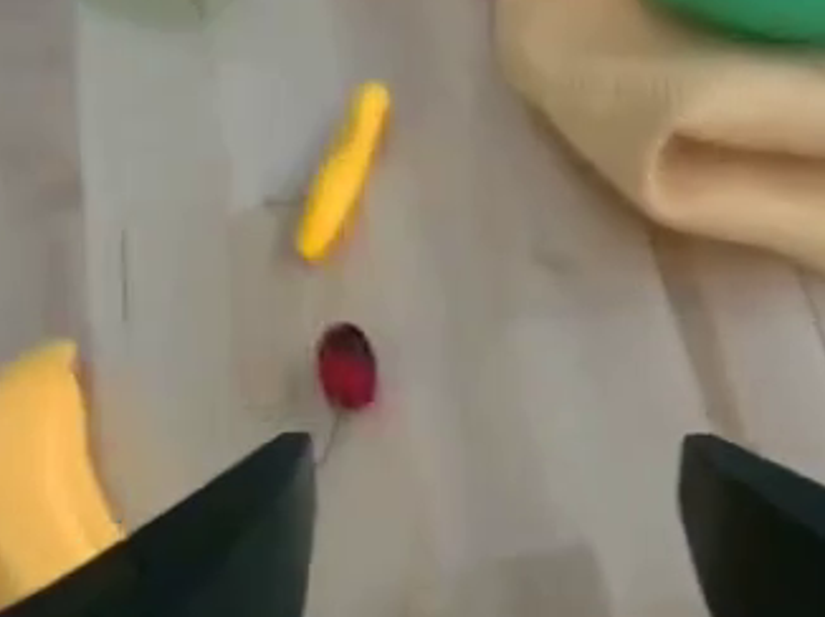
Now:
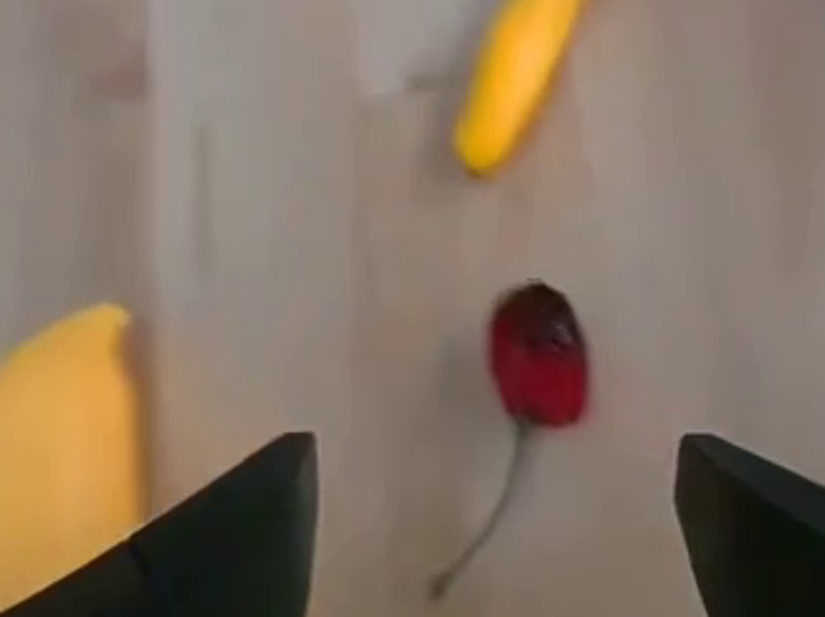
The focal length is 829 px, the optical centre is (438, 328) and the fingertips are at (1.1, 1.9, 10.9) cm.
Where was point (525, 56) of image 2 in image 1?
[339, 191]
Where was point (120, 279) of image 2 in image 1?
[65, 324]
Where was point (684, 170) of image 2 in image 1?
[432, 261]
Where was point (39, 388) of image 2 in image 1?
[30, 394]
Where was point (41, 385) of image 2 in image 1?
[32, 392]
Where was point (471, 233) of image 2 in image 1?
[306, 298]
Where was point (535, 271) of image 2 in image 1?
[345, 318]
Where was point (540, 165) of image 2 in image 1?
[347, 257]
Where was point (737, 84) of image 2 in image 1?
[462, 213]
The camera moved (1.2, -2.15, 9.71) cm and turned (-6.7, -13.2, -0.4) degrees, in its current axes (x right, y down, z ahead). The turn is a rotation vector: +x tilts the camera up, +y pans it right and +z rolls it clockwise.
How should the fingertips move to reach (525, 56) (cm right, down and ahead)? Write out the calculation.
Same point in image 1: (339, 191)
Lens distortion: small
Corrected for the turn = (339, 191) rotated by (6.7, 13.2, 0.4) degrees = (532, 89)
Shift in y = 89 - 56 = 33 px
Pixels from centre = 89 - 328 = -239 px
Depth = (focal length · move down - pixels from centre · move ahead) / shift = (829 · (-2.15) - (-239) · 9.71) / 33 = (-1782.35 - (-2320.69)) / 33 = 538.34 / 33 = 16.3 cm
Right of the camera = (x - centre x) · depth / focal length = (525 - 438) · 16.3 / 829 = 1.7 cm
Down from the camera = (y - centre y) · depth / focal length = (56 - 328) · 16.3 / 829 = -5.3 cm
From the fingertips = (right, down, depth) - fingertips = (1.7, -5.3, 16.3) - (1.1, 1.9, 10.9) = (0.6, -7.2, 5.4) cm
Would closing now pinch that exact spot? no
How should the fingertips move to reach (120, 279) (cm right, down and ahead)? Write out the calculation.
Same point in image 1: (65, 324)
Lens distortion: small
Corrected for the turn = (65, 324) rotated by (6.7, 13.2, 0.4) degrees = (275, 228)
Shift in x = 275 - 120 = 155 px
Pixels from centre = 275 - 438 = -163 px
Depth = (focal length · move right - pixels from centre · move ahead) / shift = (829 · 1.2 - (-163) · 9.71) / 155 = (994.8 - (-1582.73)) / 155 = 2577.53 / 155 = 16.6 cm
Right of the camera = (x - centre x) · depth / focal length = (120 - 438) · 16.6 / 829 = -6.4 cm
Down from the camera = (y - centre y) · depth / focal length = (279 - 328) · 16.6 / 829 = -1.0 cm
From the fingertips = (right, down, depth) - fingertips = (-6.4, -1.0, 16.6) - (1.1, 1.9, 10.9) = (-7.5, -2.9, 5.7) cm
Would closing now pinch that exact spot? no
